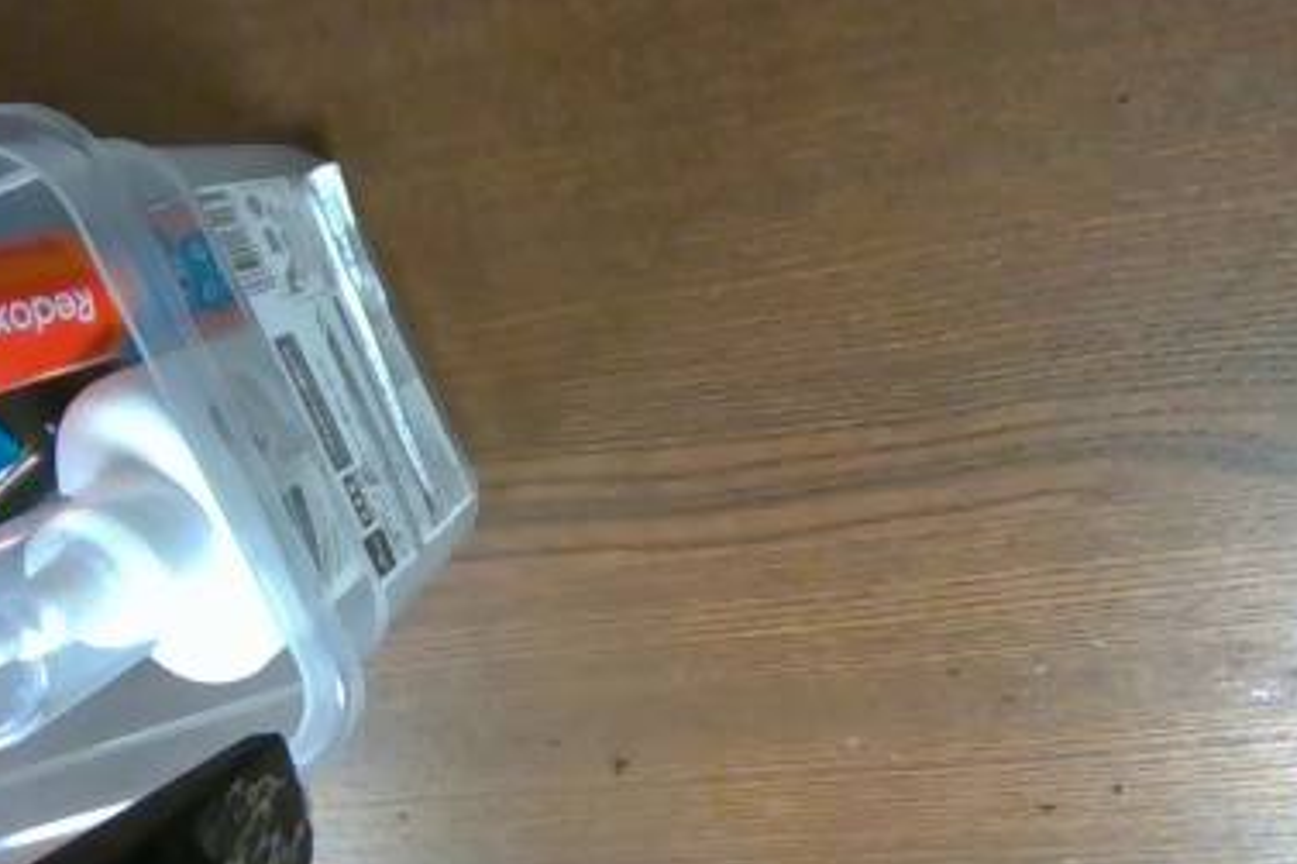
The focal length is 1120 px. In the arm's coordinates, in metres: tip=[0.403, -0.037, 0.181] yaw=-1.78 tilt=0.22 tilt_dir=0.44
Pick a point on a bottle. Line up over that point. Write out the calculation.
Bottle: pixel (104, 583)
Spot straight below the gripper: (877, 340)
Gap right in the picture ~ -0.121 m
Gap up in the picture ~ -0.019 m
Picture right, in the arm's axes = (cos(yaw), sin(yaw)) = (cos(-1.78), sin(-1.78)) = (-0.208, -0.978)
Picture up, in the arm's axes = (-sin(yaw), cos(yaw)) = (0.978, -0.208)
Move = gap right * picture right + gap up * picture up = -0.121 * (-0.208, -0.978) + (-0.019) * (0.978, -0.208) = (0.007, 0.122) m
Goal = tip + move = (0.403, -0.037) + (0.007, 0.122) = (0.410, 0.085) m
Distance to move = sqrt(0.007**2 + 0.122**2) = 0.122 m
Already lined up (within 0.02 m)? 0.122 >= 0.02, so no
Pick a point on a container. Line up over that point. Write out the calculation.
Container: pixel (335, 397)
Spot straight below the gripper: (877, 340)
Gap right in the picture ~ -0.116 m
Gap up in the picture ~ -0.006 m
Picture right, in the arm's axes = (cos(yaw), sin(yaw)) = (cos(-1.78), sin(-1.78)) = (-0.208, -0.978)
Picture up, in the arm's axes = (-sin(yaw), cos(yaw)) = (0.978, -0.208)
Move = gap right * picture right + gap up * picture up = -0.116 * (-0.208, -0.978) + (-0.006) * (0.978, -0.208) = (0.018, 0.115) m
Goal = tip + move = (0.403, -0.037) + (0.018, 0.115) = (0.421, 0.078) m
Distance to move = sqrt(0.018**2 + 0.115**2) = 0.116 m
Already lined up (within 0.02 m)? 0.116 >= 0.02, so no
